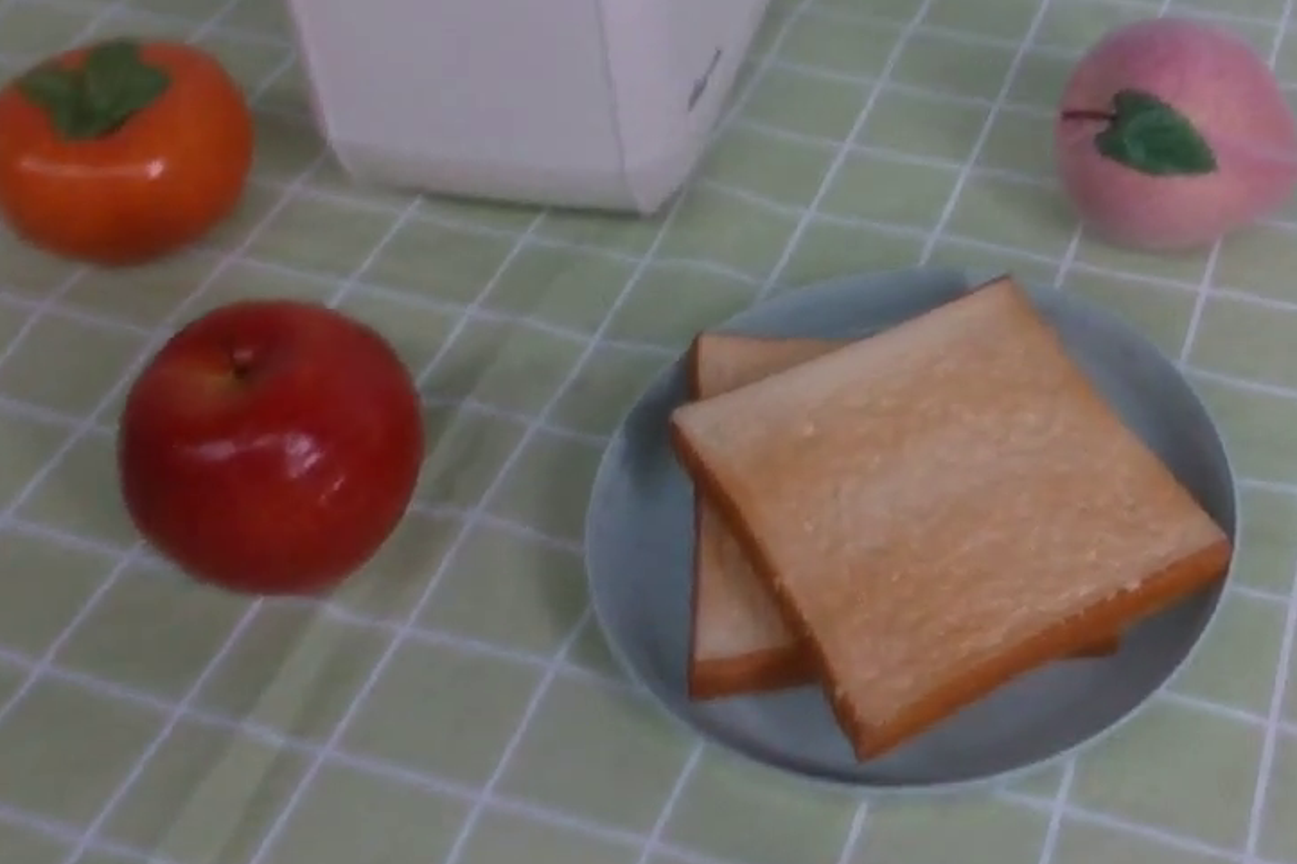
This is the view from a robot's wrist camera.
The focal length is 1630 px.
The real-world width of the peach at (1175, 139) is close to 0.08 m.
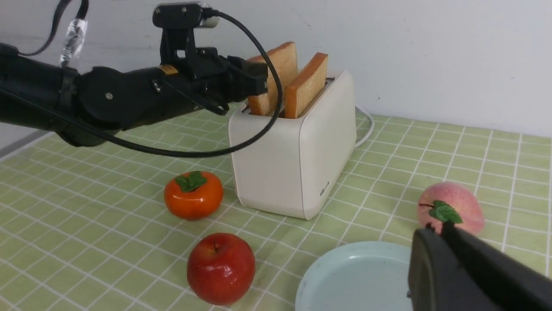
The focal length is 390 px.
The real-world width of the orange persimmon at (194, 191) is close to 0.09 m.
